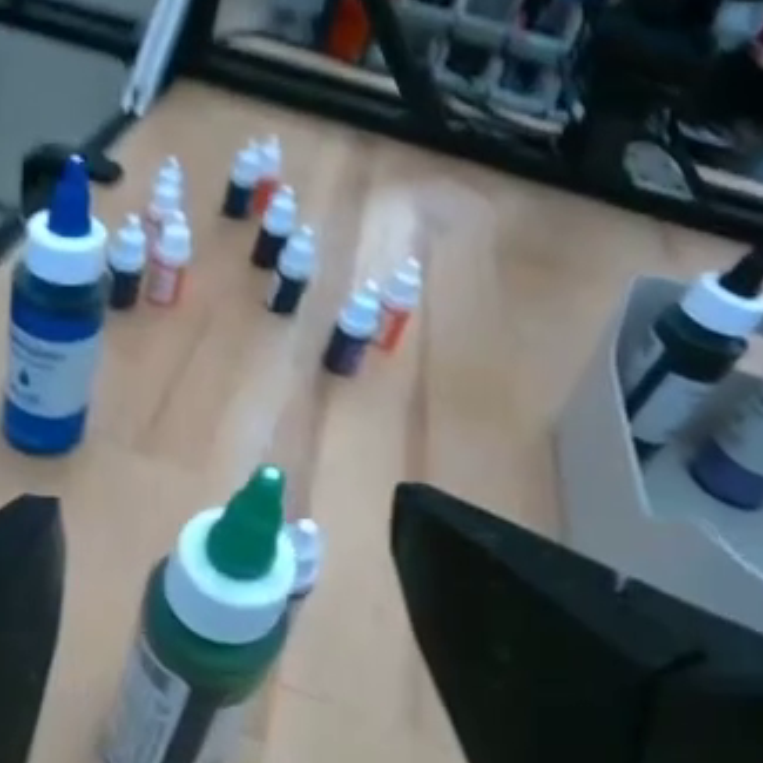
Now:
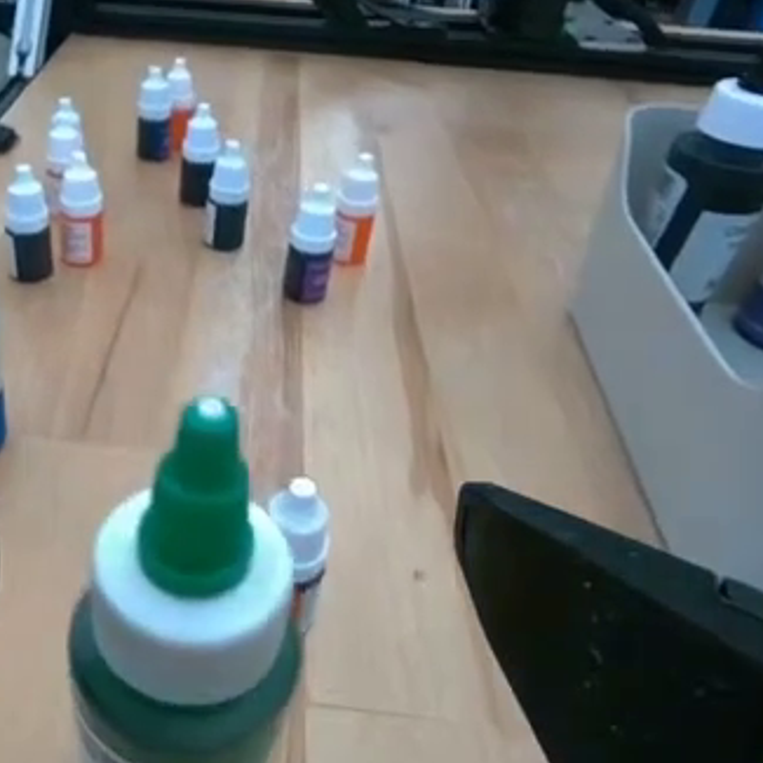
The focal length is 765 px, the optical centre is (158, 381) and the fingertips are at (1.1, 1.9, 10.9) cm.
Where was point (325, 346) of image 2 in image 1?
[347, 414]
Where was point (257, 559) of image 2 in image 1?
[276, 566]
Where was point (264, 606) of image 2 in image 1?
[274, 594]
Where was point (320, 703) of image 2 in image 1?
[289, 686]
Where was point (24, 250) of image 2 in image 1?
[119, 283]
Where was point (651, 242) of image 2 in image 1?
[625, 389]
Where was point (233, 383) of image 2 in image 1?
[267, 430]
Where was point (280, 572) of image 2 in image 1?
[287, 579]
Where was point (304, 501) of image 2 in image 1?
[304, 535]
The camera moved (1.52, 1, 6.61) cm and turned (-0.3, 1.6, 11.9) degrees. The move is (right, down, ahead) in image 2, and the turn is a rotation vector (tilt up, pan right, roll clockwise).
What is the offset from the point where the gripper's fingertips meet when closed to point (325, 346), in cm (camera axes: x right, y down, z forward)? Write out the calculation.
Match in image 1: (347, 414)
Lens distortion: small
Corrected for the turn = (347, 414) rotated by (0.3, -1.6, -11.9) degrees = (327, 373)
Shift in y = 373 - 346 = 27 px
Pixels from centre = 373 - 381 = -8 px
Depth = (focal length * move down - pixels from centre * move ahead) / shift = (765 * 1 - (-8) * 6.61) / 27 = (765 - (-52.88)) / 27 = 817.88 / 27 = 30.3 cm
Right of the camera = (x - centre x) * depth / focal length = (325 - 158) * 30.3 / 765 = 6.6 cm
Down from the camera = (y - centre y) * depth / focal length = (346 - 381) * 30.3 / 765 = -1.4 cm
Offset = (right, down, depth) - fingertips = (6.6, -1.4, 30.3) - (1.1, 1.9, 10.9) = (5.5, -3.3, 19.4) cm
Would the fingertips close on that exact spot? no
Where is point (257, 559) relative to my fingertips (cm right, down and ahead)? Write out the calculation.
Match in image 1: (276, 566)
Lens distortion: small
Corrected for the turn = (276, 566) rotated by (0.3, -1.6, -11.9) degrees = (289, 535)
Shift in x = 289 - 257 = 32 px
Pixels from centre = 289 - 158 = 131 px
Depth = (focal length * move right - pixels from centre * move ahead) / shift = (765 * 1.52 - 131 * 6.61) / 32 = (1162.8 - 865.91) / 32 = 296.89 / 32 = 9.3 cm
Right of the camera = (x - centre x) * depth / focal length = (257 - 158) * 9.3 / 765 = 1.2 cm
Down from the camera = (y - centre y) * depth / focal length = (559 - 381) * 9.3 / 765 = 2.2 cm
Offset = (right, down, depth) - fingertips = (1.2, 2.2, 9.3) - (1.1, 1.9, 10.9) = (0.1, 0.3, -1.6) cm
Would the fingertips close on that exact spot? yes
